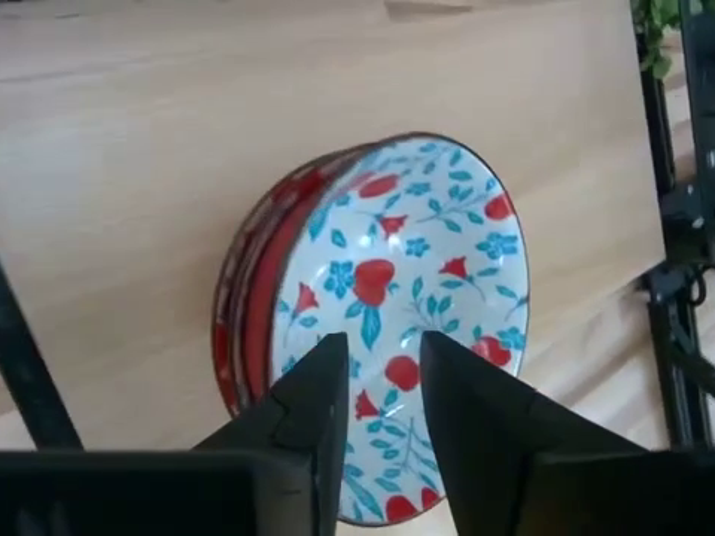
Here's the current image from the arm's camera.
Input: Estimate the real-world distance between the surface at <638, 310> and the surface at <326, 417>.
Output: Looks like 0.666 meters.
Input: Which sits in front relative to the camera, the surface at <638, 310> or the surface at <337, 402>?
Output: Should be the surface at <337, 402>.
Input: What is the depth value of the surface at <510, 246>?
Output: It's roughly 0.181 meters from the lens.
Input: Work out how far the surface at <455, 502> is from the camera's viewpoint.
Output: About 0.085 meters.
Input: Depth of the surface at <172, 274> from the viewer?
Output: Estimated at 0.184 meters.
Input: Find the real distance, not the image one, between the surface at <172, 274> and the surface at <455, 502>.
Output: That's roughly 0.138 meters.
